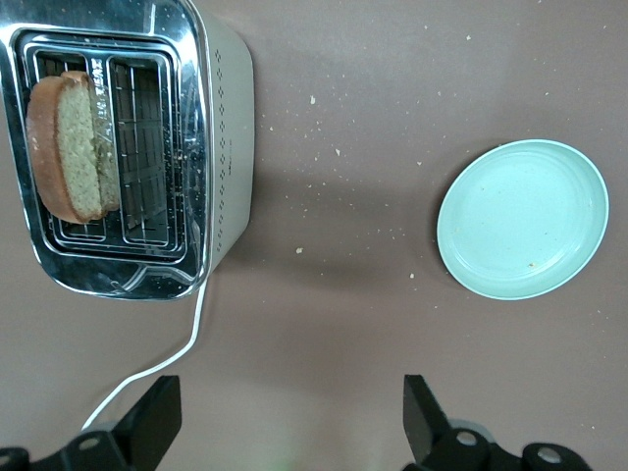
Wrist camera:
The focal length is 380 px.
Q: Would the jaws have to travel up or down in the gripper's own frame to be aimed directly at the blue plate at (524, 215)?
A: Up.
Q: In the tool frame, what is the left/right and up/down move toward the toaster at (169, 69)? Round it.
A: 9 centimetres to the left, then 17 centimetres up.
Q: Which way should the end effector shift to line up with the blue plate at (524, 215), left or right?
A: Right.
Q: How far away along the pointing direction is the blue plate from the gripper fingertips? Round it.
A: Approximately 31 centimetres.
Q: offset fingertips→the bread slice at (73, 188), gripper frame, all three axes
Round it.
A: 16 centimetres to the left, then 9 centimetres up, then 10 centimetres forward.
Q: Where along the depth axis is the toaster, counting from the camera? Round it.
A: Approximately 26 centimetres.
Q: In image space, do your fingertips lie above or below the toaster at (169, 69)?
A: Below.
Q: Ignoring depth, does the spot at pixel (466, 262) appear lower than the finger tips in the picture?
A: No.
